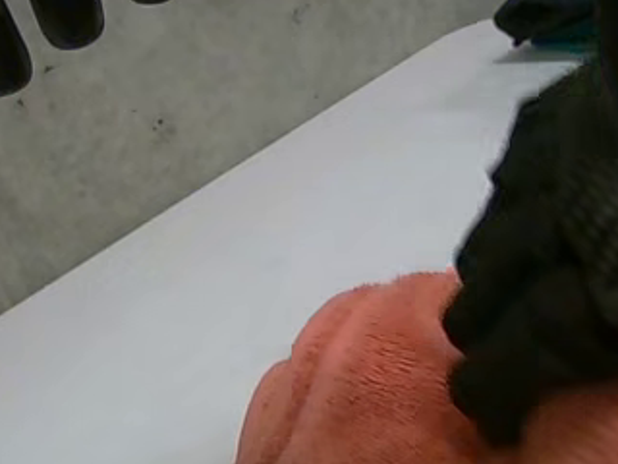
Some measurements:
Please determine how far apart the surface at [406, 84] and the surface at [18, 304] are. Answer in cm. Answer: 45.2 centimetres
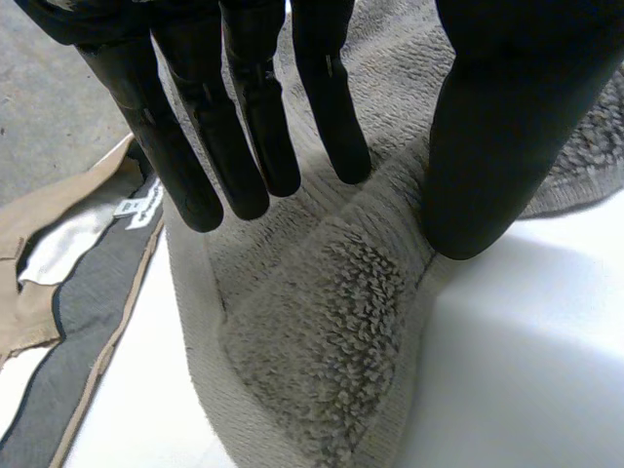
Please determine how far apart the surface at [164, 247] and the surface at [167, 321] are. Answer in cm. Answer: 6.5 centimetres
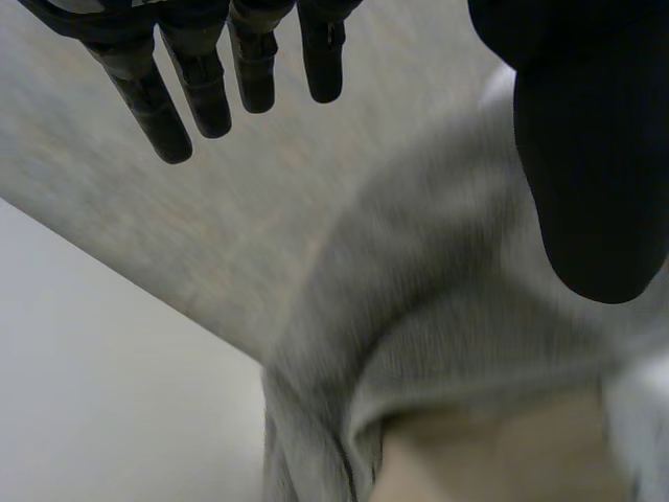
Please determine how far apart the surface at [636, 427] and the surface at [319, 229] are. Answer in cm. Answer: 44.4 centimetres
